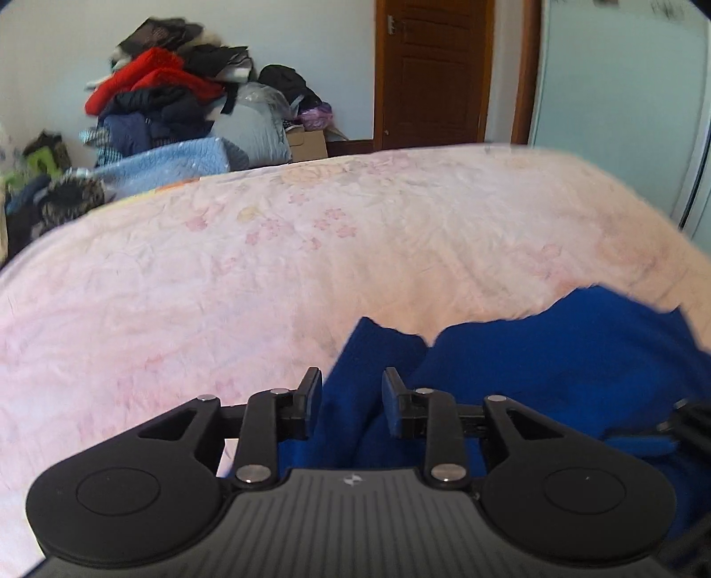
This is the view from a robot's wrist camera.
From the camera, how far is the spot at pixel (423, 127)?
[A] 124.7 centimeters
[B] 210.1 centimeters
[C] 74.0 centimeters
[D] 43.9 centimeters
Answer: [B] 210.1 centimeters
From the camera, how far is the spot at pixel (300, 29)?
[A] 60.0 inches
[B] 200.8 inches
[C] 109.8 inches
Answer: [A] 60.0 inches
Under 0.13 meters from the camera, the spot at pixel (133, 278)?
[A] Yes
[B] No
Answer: [B] No
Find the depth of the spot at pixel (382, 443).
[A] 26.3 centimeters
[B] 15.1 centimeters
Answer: [B] 15.1 centimeters
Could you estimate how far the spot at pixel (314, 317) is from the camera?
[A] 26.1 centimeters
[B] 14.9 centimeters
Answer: [A] 26.1 centimeters
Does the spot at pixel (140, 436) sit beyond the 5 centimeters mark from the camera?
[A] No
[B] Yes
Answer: [B] Yes
